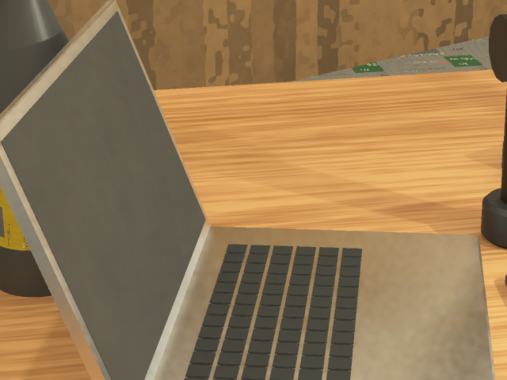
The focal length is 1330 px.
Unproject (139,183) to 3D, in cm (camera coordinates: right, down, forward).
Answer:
(-8.6, -0.5, 99.5)

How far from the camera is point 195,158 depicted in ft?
4.411

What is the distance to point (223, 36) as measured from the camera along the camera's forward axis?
11.784 ft

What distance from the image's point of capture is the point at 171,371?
2.974 ft

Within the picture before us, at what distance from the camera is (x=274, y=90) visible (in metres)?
1.563

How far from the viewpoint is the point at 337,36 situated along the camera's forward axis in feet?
12.599

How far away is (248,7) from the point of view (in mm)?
3615

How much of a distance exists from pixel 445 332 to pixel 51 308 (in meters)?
0.303

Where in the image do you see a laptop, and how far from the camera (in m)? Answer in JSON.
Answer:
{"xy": [203, 279], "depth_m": 1.044}

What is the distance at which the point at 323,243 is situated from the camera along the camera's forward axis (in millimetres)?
1109

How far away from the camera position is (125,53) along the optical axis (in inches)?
41.90

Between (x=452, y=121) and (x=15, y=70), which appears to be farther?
(x=452, y=121)

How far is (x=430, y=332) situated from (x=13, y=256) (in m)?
0.328

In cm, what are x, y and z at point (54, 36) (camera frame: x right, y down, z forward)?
(-14.9, -11.5, 99.4)

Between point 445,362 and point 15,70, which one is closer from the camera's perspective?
point 445,362

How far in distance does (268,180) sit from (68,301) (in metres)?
0.507

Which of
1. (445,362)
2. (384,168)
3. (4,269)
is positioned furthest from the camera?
(384,168)

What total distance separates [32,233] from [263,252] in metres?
0.337
